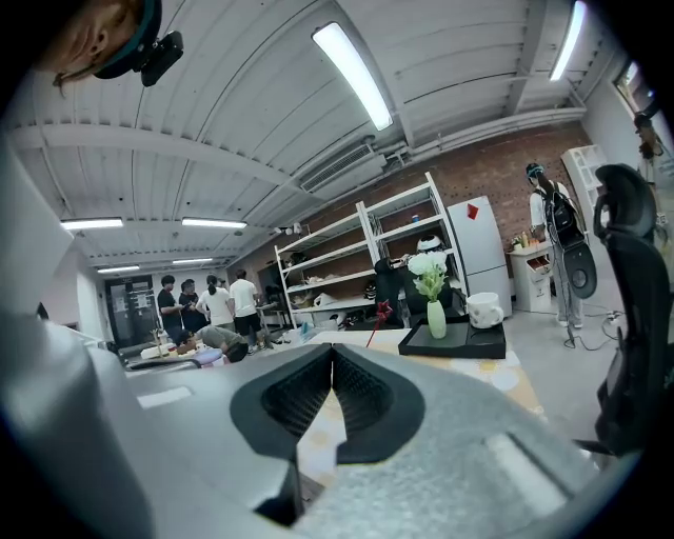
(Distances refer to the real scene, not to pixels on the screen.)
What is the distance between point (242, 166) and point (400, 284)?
2357mm

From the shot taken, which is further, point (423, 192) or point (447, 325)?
point (423, 192)

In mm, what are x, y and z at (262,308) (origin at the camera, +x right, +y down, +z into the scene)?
(-1804, 1065, 3697)

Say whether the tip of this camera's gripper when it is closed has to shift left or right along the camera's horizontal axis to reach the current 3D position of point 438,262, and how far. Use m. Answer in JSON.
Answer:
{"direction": "right", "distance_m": 0.322}

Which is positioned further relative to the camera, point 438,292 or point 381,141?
point 381,141

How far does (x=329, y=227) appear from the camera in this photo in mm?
2455

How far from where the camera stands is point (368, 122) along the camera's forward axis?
1.610 metres

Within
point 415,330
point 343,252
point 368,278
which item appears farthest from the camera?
point 368,278

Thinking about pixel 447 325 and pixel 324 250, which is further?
pixel 324 250

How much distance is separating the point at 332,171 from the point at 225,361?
8.634 ft

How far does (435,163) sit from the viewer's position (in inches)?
79.25

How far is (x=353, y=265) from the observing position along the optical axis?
9.513ft

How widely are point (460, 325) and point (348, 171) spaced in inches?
96.25

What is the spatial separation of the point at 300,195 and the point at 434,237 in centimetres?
257.4

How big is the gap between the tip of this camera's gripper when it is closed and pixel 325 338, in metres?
0.721

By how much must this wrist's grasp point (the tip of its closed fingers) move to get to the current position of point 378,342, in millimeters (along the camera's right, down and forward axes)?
(174, 240, 457)

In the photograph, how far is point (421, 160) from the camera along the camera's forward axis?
2.055 m

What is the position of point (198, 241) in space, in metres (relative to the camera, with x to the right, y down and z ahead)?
(-3.724, -0.677, 3.529)

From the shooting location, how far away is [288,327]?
3.640m

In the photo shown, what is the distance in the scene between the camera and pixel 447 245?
2011mm

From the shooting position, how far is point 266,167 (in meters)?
1.985

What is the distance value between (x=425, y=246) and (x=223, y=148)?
2.734 meters

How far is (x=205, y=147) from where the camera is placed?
124.2 cm

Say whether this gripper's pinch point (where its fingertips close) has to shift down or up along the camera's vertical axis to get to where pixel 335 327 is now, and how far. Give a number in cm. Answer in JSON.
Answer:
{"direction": "down", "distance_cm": 83.3}

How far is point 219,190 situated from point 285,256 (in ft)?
6.160

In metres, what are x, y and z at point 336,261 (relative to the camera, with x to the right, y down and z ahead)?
(0.026, -0.093, 3.085)

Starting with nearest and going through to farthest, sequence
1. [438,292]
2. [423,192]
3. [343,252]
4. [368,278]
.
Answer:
[438,292]
[423,192]
[343,252]
[368,278]
